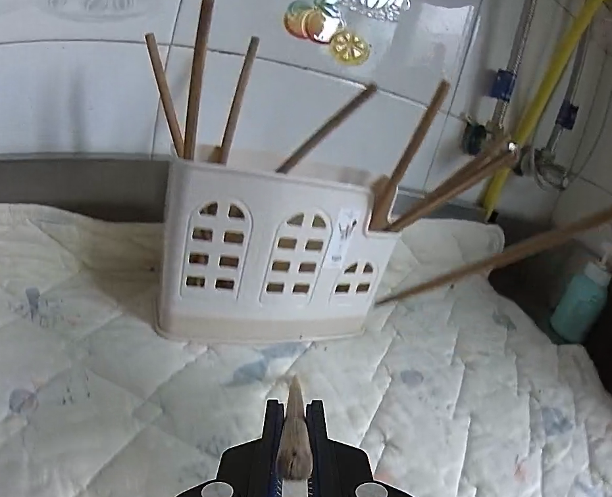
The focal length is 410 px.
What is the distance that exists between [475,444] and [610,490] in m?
0.157

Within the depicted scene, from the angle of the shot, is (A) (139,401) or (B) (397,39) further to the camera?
(B) (397,39)

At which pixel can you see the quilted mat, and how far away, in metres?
[30, 385], 0.214 metres

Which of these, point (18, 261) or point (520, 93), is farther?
point (520, 93)

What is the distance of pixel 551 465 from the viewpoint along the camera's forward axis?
261 mm

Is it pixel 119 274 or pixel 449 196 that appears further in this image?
pixel 119 274

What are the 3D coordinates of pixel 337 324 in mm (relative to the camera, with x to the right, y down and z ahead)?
(28, 67, 357)

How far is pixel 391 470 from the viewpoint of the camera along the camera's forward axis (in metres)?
0.234

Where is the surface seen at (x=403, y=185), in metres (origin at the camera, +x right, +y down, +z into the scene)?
(0.122, -0.081, 0.497)

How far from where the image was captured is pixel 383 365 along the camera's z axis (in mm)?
342

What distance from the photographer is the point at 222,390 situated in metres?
0.267

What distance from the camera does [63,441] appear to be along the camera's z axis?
0.615 feet

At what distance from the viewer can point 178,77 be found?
0.341 meters

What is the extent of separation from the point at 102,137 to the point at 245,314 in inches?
8.46

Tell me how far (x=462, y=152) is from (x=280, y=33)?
0.287 metres

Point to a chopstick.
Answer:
[295,444]

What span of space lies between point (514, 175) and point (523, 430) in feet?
1.309

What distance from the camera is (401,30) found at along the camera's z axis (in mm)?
397

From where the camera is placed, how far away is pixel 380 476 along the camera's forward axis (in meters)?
0.228
